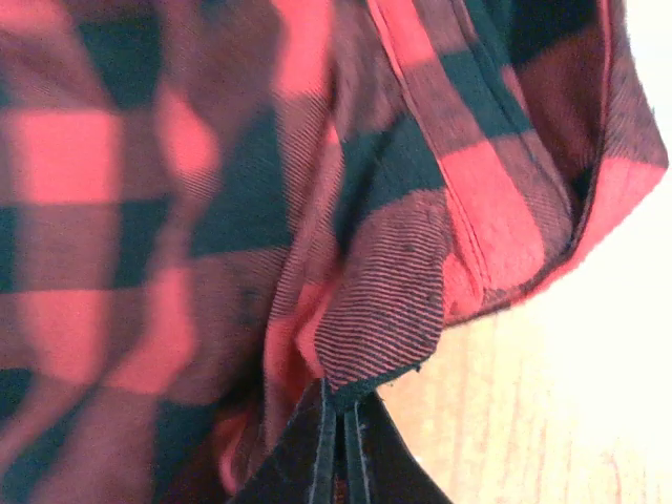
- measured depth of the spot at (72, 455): 157 mm
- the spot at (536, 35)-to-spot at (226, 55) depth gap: 23 mm
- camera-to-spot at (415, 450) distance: 157 mm
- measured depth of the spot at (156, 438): 152 mm
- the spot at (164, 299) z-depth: 155 mm
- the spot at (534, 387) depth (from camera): 145 mm
